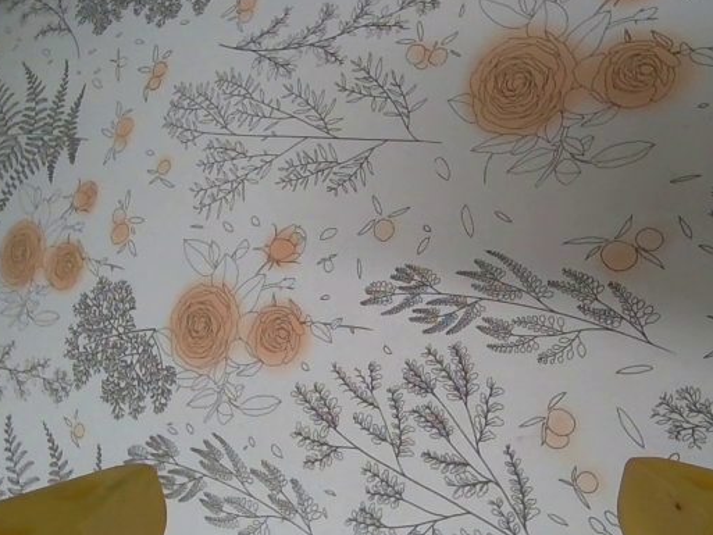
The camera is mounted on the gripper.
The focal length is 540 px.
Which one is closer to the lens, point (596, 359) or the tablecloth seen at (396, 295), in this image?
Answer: Point (596, 359)
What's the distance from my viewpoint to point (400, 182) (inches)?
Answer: 9 inches
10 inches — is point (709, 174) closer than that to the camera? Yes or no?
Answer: Yes
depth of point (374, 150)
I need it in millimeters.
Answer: 231 millimeters
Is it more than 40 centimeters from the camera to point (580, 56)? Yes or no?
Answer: No
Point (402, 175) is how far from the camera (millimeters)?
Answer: 223 millimeters
